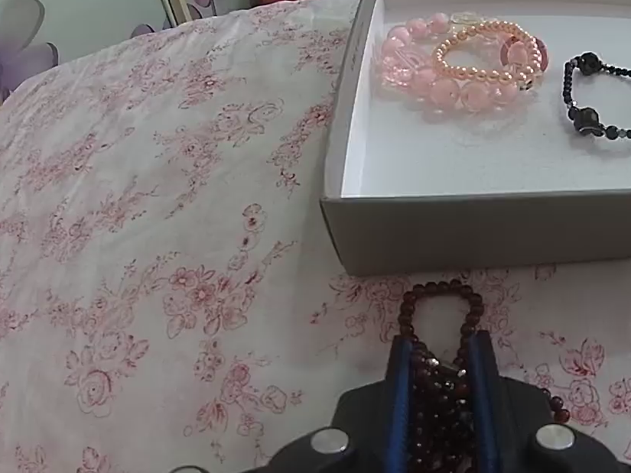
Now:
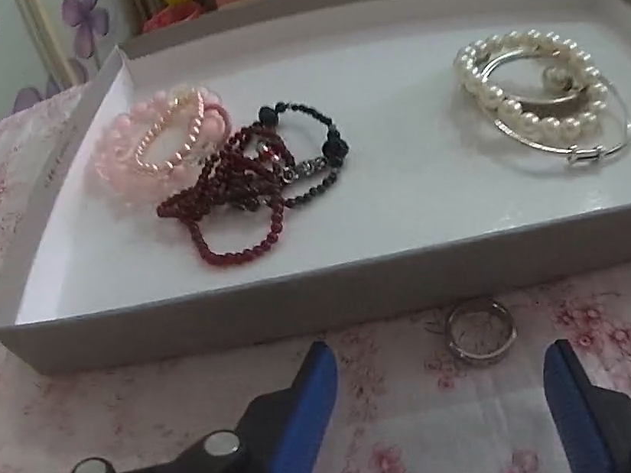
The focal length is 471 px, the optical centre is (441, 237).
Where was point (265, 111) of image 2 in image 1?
[579, 53]
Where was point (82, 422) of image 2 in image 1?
[424, 331]
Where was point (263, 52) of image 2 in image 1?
[534, 3]
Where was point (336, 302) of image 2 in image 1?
out of view
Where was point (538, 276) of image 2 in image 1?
out of view
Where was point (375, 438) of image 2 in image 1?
out of view
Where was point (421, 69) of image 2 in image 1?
out of view
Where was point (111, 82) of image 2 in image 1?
out of view
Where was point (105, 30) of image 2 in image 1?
out of view
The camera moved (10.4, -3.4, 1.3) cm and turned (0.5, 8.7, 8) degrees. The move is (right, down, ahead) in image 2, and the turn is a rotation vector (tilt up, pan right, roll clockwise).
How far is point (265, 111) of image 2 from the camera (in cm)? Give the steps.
Same point in image 1: (579, 53)
Lens distortion: too large to triangulate
Depth by eye ≈ 20.3 cm
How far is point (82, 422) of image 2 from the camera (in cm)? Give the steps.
Same point in image 1: (424, 331)
Lens distortion: too large to triangulate
Depth by eye ≈ 11.9 cm
